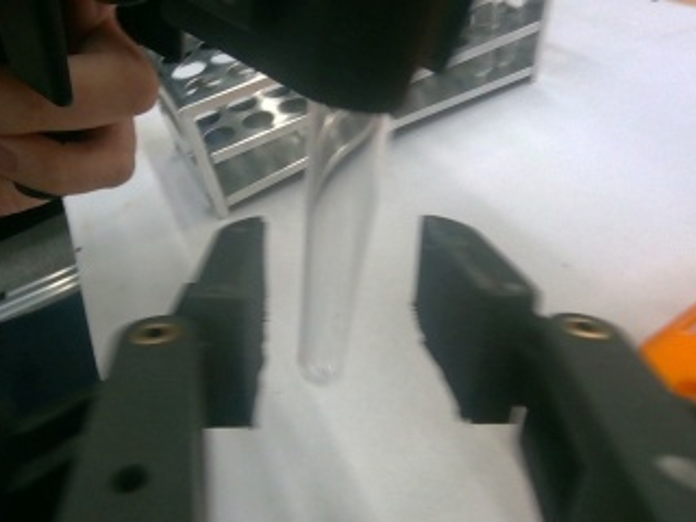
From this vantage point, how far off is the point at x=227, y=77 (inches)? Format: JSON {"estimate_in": 9.6}
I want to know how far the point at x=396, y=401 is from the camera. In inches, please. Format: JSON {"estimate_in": 7.4}
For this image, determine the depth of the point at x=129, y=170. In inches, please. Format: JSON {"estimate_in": 6.6}
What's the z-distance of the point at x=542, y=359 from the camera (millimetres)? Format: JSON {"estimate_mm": 70}
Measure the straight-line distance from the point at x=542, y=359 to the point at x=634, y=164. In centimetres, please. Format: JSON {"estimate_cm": 24.8}
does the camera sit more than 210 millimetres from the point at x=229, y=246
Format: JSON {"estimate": false}
